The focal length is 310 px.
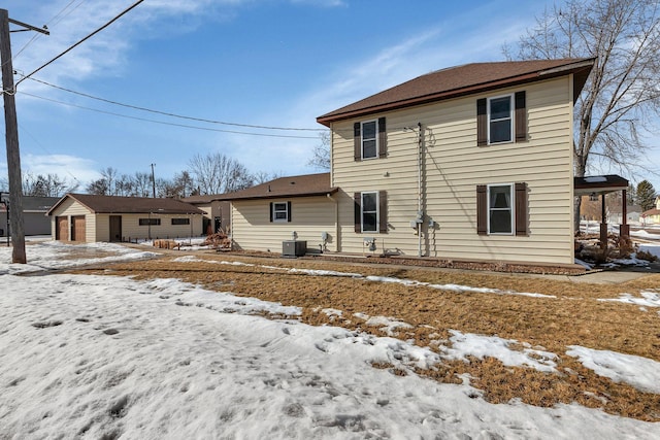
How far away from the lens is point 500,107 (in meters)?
9.73

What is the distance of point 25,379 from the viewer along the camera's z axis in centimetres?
300

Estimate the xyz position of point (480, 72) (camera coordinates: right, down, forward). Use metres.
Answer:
(5.35, -5.26, 11.09)

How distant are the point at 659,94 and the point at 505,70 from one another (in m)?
12.1

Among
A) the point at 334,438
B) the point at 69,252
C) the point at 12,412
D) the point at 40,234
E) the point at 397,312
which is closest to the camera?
the point at 334,438

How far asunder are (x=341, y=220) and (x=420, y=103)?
5.22 m

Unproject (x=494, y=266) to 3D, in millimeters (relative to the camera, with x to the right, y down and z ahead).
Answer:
(4982, 1406, 9414)

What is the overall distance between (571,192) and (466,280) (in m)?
4.17

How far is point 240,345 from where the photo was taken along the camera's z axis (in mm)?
3807

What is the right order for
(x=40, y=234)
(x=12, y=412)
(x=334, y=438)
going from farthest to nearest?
(x=40, y=234)
(x=12, y=412)
(x=334, y=438)

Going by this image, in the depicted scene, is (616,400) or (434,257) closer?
(616,400)

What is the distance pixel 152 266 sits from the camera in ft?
35.4

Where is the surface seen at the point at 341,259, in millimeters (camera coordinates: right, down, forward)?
(451, 1490, 11820)

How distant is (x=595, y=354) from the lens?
11.5 ft

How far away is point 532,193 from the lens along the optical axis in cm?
922

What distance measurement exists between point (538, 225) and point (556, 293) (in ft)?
11.4

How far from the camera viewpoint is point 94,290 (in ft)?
22.6

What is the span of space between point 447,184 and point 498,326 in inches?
268

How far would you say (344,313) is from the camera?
5129 mm

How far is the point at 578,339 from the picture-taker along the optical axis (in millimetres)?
3982

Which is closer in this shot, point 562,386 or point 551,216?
point 562,386

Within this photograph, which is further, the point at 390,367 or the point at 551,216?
the point at 551,216

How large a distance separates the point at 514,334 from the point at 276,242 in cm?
1118
